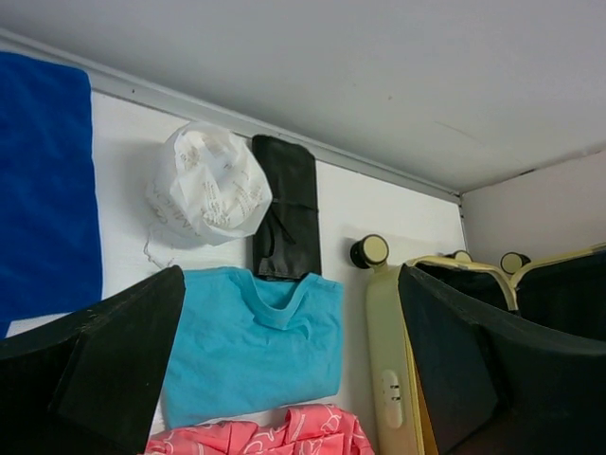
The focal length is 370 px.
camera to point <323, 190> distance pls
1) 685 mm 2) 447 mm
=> 1)
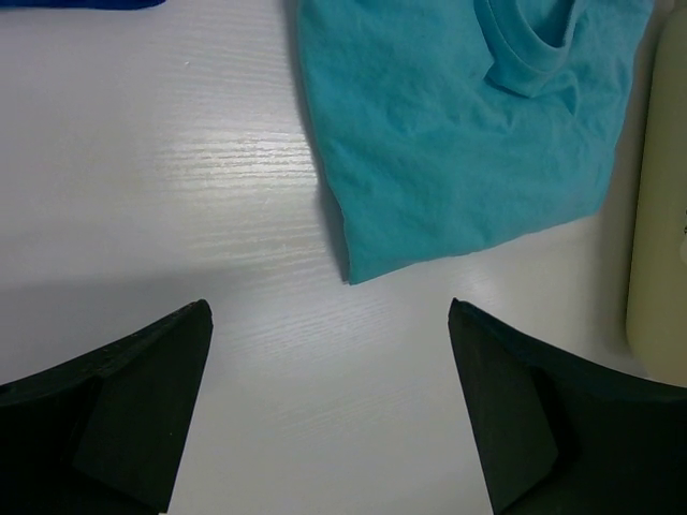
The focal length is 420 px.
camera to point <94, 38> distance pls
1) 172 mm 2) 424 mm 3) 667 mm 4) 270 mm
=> 1)
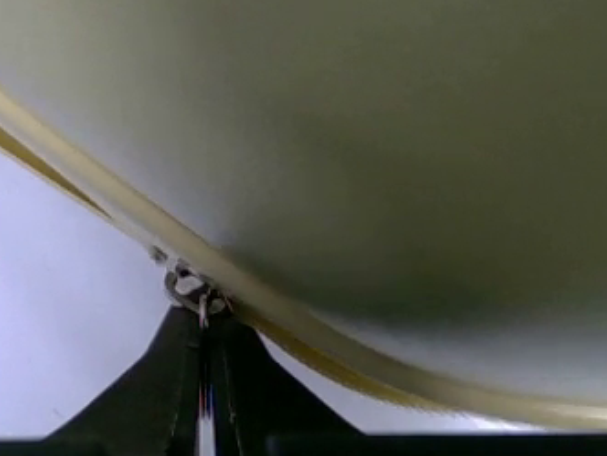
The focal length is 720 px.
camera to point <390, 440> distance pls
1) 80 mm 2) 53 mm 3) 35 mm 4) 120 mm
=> 3)
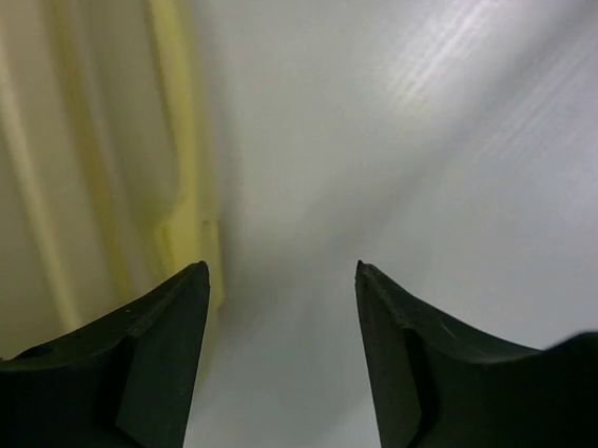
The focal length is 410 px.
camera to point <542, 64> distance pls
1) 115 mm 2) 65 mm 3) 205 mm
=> 3)
